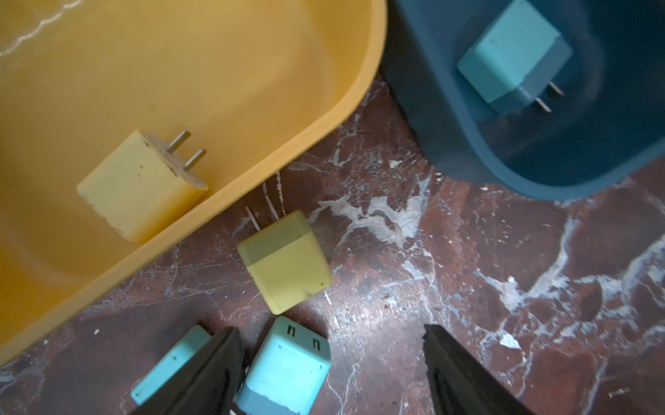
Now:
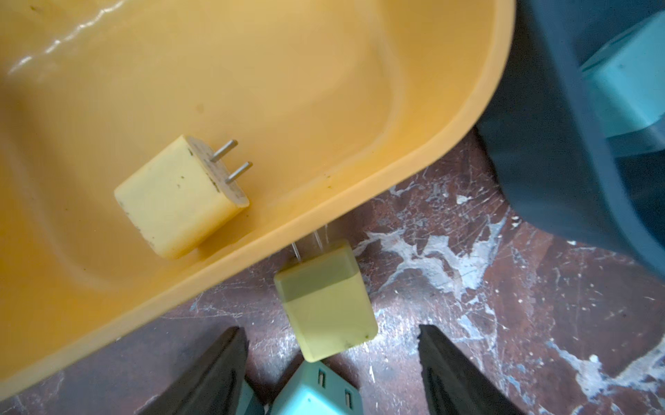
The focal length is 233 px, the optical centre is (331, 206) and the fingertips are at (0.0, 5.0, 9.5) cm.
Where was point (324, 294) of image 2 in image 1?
[282, 254]
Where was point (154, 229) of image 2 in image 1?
[120, 217]
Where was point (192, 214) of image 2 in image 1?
[154, 199]
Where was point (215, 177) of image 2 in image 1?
[172, 164]
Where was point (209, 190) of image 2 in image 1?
[168, 175]
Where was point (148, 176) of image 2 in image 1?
[108, 169]
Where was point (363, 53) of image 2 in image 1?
[297, 48]
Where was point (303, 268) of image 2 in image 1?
[261, 234]
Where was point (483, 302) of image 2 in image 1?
[421, 247]
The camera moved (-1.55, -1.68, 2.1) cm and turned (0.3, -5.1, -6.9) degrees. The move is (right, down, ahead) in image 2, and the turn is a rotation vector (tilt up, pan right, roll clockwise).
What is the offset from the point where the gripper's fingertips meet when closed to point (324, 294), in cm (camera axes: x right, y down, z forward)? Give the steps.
Match in image 1: (282, 254)
Lens distortion: small
Corrected for the turn = (282, 254) rotated by (-0.3, 5.1, 6.9) degrees = (298, 250)
Shift in y = 250 − 294 = -44 px
Pixels from centre = 250 − 206 = 44 px
Depth = (focal length × move down − pixels from centre × move ahead) / shift = (233 × (-1.68) − 44 × 2.1) / (-44) = (-391.44 − 92.4) / (-44) = -483.84 / (-44) = 11.0 cm
Right of the camera ≈ -0.3 cm
Down from the camera ≈ 3.9 cm
From the fingertips = (right, down, depth) − fingertips = (-0.3, 3.9, 11.0) − (0.0, 5.0, 9.5) = (-0.3, -1.1, 1.5) cm
Is that point where the fingertips would close? no
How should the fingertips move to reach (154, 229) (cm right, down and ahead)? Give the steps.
Match in image 1: (120, 217)
Lens distortion: small
Corrected for the turn = (120, 217) rotated by (-0.3, 5.1, 6.9) degrees = (155, 195)
Shift in y = 195 − 229 = -34 px
Pixels from centre = 195 − 206 = -11 px
Depth = (focal length × move down − pixels from centre × move ahead) / shift = (233 × (-1.68) − (-11) × 2.1) / (-34) = (-391.44 − (-23.1)) / (-34) = -368.34 / (-34) = 10.8 cm
Right of the camera = (x − centre x) × depth / focal length = (154 − 331) × 10.8 / 233 = -8.2 cm
Down from the camera = (y − centre y) × depth / focal length = (229 − 206) × 10.8 / 233 = 1.1 cm
From the fingertips = (right, down, depth) − fingertips = (-8.2, 1.1, 10.8) − (0.0, 5.0, 9.5) = (-8.2, -3.9, 1.3) cm
Is that point where the fingertips would close? no
